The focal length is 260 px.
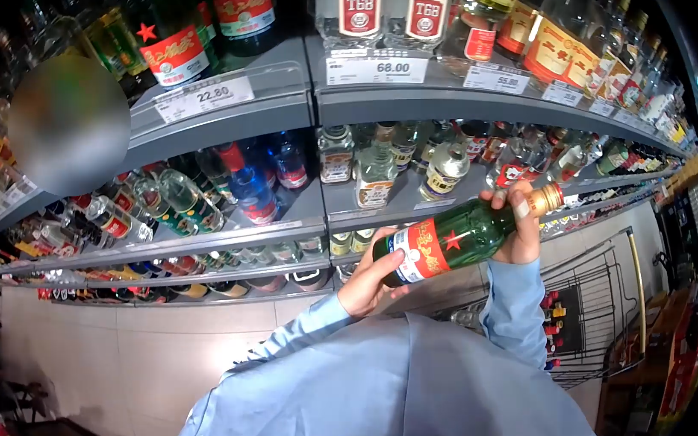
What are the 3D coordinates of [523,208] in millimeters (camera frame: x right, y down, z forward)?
(178, -11, 225)

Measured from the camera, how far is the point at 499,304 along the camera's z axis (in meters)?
0.290

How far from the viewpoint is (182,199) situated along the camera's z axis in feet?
1.548

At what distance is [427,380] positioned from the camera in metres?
0.207

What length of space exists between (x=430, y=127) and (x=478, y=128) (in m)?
0.117

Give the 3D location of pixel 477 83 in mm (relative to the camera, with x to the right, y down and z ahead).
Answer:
(151, -154, 249)

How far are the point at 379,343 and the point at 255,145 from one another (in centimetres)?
39.3

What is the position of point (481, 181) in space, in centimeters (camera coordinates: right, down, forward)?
(34.3, -9.5, 61.6)

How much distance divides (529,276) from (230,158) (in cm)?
42.5

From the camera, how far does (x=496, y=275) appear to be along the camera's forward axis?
0.923 feet

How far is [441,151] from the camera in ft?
1.549

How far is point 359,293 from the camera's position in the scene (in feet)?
1.045

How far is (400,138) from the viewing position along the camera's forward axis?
1.615 feet

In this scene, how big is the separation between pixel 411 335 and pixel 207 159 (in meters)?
0.435

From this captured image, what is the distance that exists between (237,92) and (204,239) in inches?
17.68

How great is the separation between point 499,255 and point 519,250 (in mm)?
36

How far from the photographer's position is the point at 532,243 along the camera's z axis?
23.3cm

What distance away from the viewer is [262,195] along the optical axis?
1.452ft
